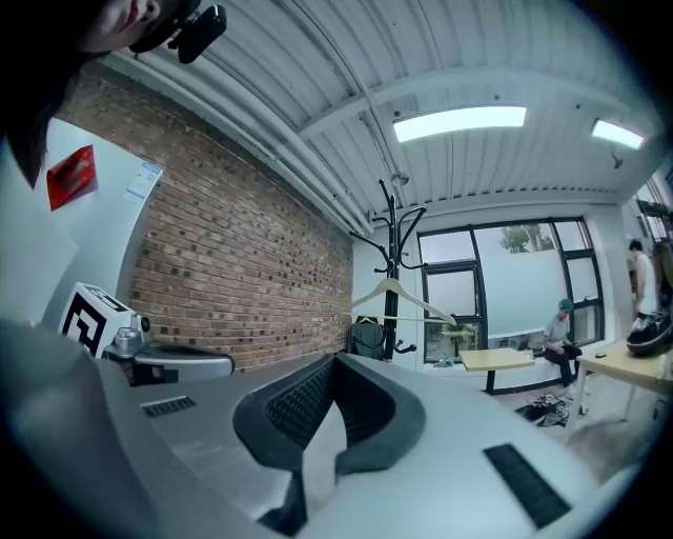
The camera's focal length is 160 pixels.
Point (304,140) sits 1.2 meters from the camera.
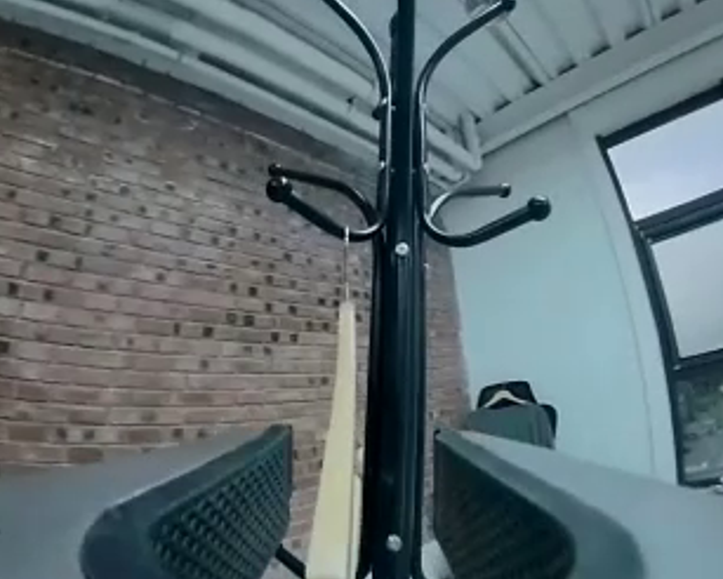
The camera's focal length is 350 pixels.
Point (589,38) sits 1.5 meters from the camera.
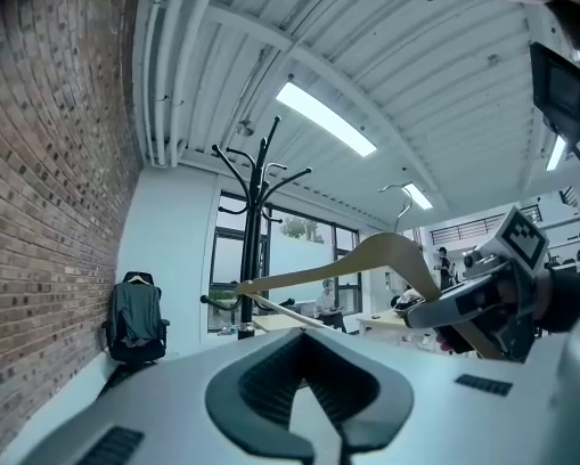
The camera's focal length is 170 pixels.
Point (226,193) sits 2.7 meters from the camera.
